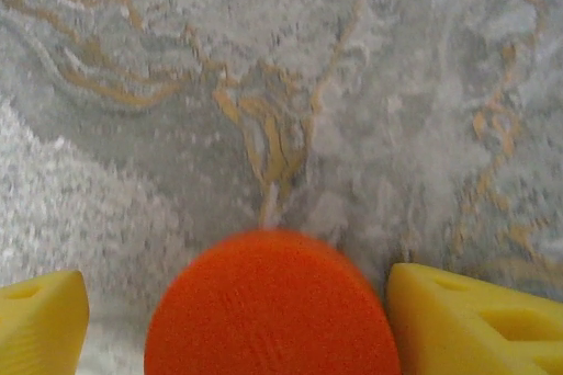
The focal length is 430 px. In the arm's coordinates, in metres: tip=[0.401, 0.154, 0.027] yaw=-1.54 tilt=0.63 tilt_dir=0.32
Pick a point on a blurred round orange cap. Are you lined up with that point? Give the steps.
Blurred round orange cap: at (272, 315)
Spot straight below the gripper: (236, 288)
Error right in the image ~ 0.008 m
Error up in the image ~ -0.003 m
Image right, in the arm's axes = (cos(yaw), sin(yaw)) = (cos(-1.54), sin(-1.54)) = (0.031, -1.000)
Image up, in the arm's axes = (-sin(yaw), cos(yaw)) = (1.000, 0.031)
Move = error right * image right + error up * image up = 0.008 * (0.031, -1.000) + (-0.003) * (1.000, 0.031) = (-0.003, -0.008) m
New position = tip + move = (0.401, 0.154) + (-0.003, -0.008) = (0.398, 0.146) m
Length of the move = sqrt((-0.003)**2 + (-0.008)**2) = 0.009 m
Lined up (within 0.02 m)? 0.009 < 0.02, so yes
